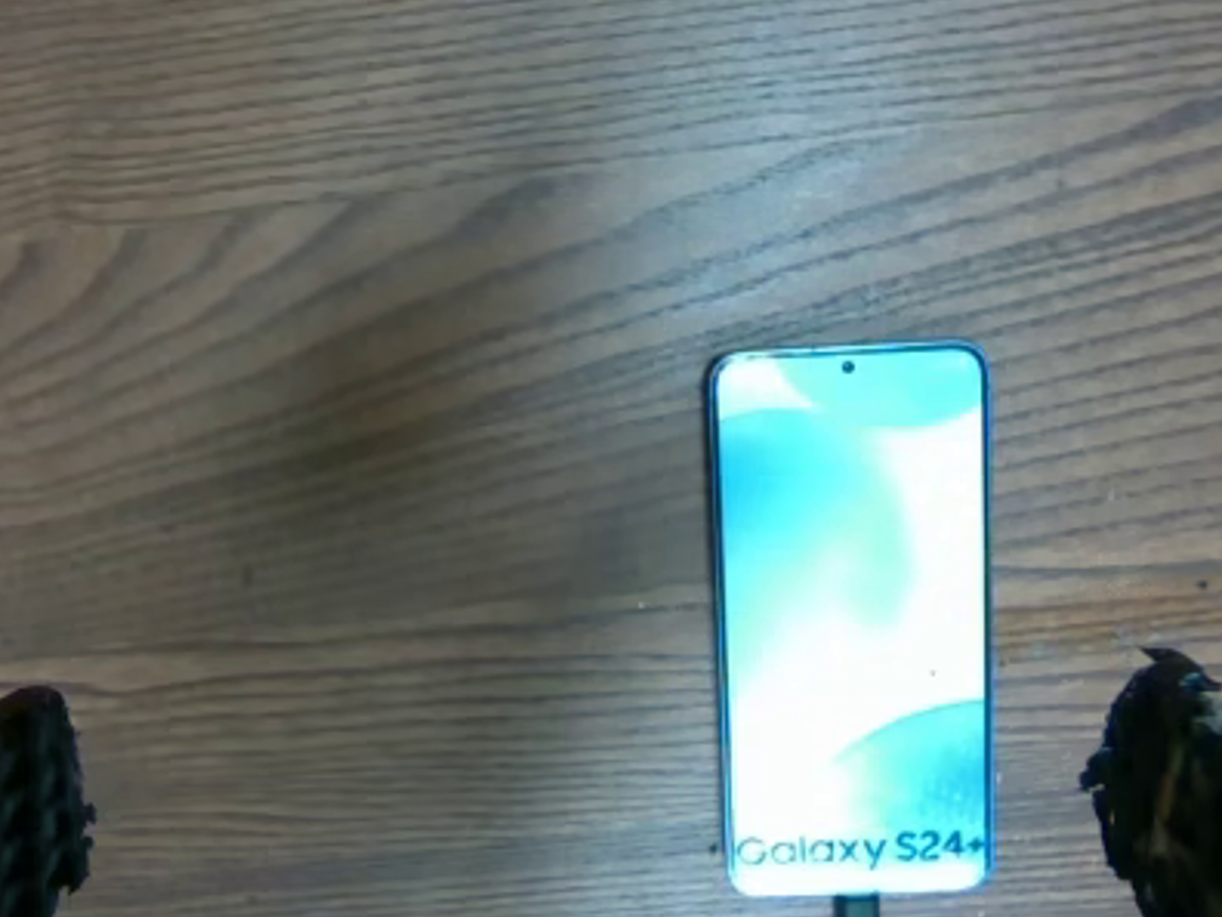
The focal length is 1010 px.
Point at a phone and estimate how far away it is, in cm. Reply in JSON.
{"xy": [850, 424], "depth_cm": 27.2}
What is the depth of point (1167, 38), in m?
0.267
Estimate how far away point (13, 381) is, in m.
0.287
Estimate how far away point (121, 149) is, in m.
0.279
